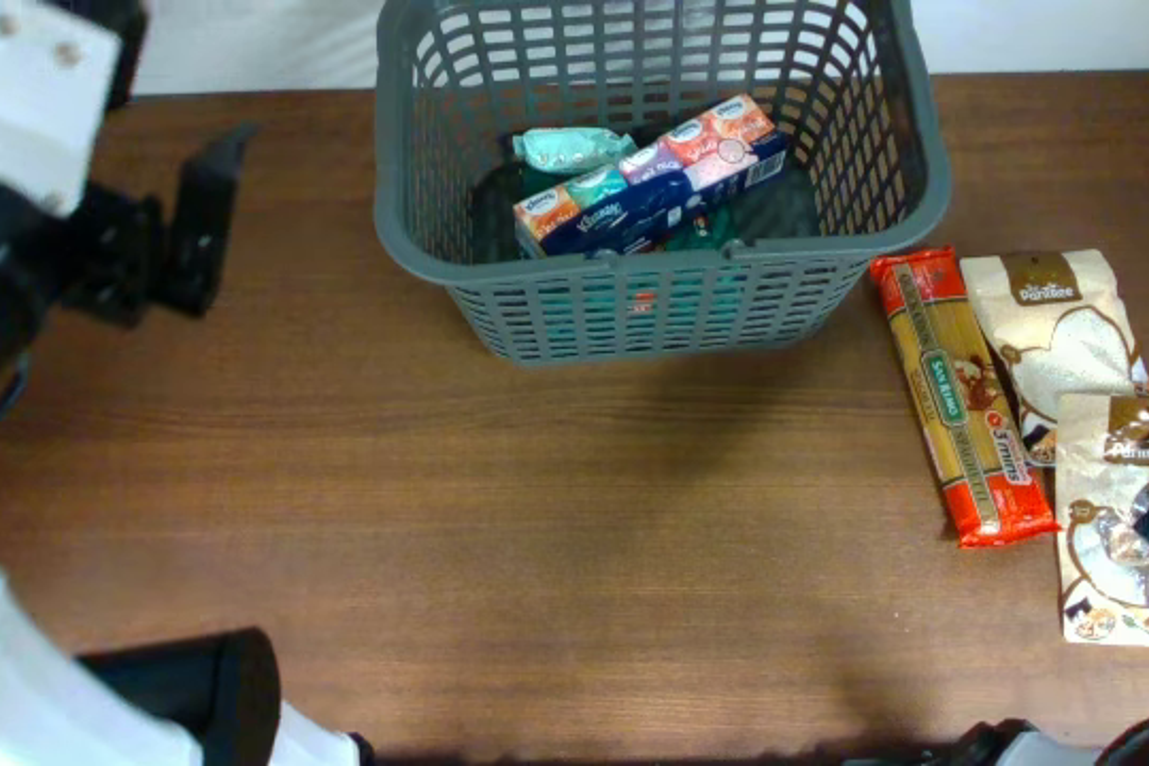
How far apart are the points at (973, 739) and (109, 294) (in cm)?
64.4
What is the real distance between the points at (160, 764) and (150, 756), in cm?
0.8
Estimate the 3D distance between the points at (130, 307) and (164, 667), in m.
0.19
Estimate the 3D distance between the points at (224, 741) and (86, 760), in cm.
9.1
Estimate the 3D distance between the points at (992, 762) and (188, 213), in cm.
63.0
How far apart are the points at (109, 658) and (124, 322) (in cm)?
18.6
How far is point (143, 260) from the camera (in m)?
0.37
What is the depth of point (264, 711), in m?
0.48
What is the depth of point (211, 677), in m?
0.46
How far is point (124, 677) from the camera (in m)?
0.46
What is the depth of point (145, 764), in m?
0.39
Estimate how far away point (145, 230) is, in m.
0.36
